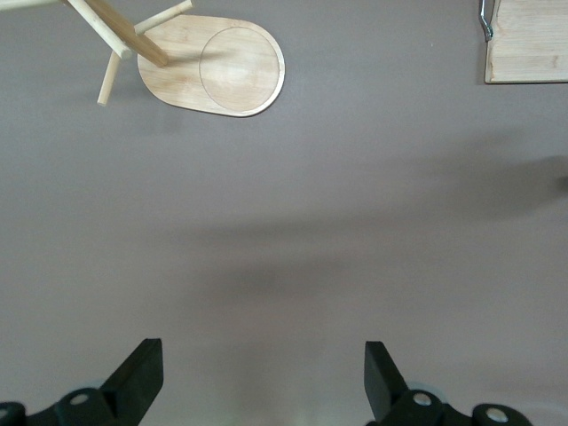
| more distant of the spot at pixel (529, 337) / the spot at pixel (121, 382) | the spot at pixel (529, 337) |
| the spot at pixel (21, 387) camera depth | 61.8 cm |
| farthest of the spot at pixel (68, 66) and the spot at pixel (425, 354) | the spot at pixel (425, 354) |
